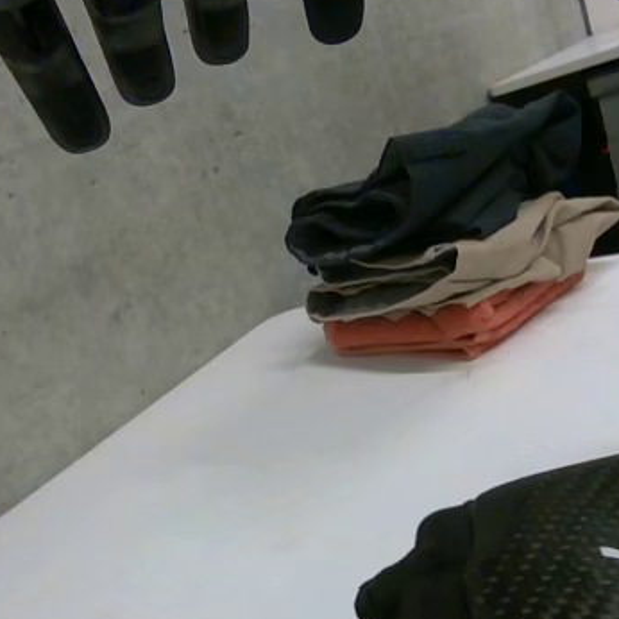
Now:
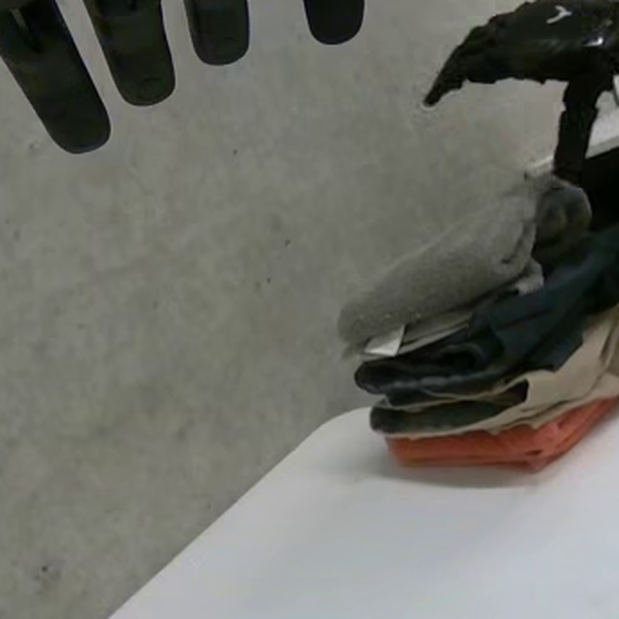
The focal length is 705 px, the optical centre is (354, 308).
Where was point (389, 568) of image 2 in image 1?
[316, 443]
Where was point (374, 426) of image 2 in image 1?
[311, 312]
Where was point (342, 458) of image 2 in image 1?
[280, 350]
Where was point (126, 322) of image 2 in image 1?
[60, 197]
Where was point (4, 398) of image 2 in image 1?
out of view
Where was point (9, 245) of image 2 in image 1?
out of view
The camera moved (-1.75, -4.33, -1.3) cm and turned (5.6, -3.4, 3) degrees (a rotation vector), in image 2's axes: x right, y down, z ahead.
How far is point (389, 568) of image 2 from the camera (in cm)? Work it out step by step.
Same point in image 1: (316, 443)
Lens distortion: small
With the camera's turn undone = (316, 443) rotated by (-5.6, 3.4, -3) degrees = (367, 517)
Shift in y = 517 - 568 = -51 px
Pixels from centre = 517 - 308 = 209 px
Depth = (focal length * move down - pixels from centre * move ahead) / shift = (705 * (-4.33) - 209 * (-1.3)) / (-51) = (-3052.65 - (-271.7)) / (-51) = -2780.95 / (-51) = 54.5 cm
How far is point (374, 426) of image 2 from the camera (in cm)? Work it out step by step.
Same point in image 1: (311, 312)
Lens distortion: small
With the camera's turn undone = (311, 312) rotated by (-5.6, 3.4, -3) degrees = (355, 382)
Shift in y = 382 - 426 = -44 px
Pixels from centre = 382 - 308 = 74 px
Depth = (focal length * move down - pixels from centre * move ahead) / shift = (705 * (-4.33) - 74 * (-1.3)) / (-44) = (-3052.65 - (-96.2)) / (-44) = -2956.45 / (-44) = 67.2 cm
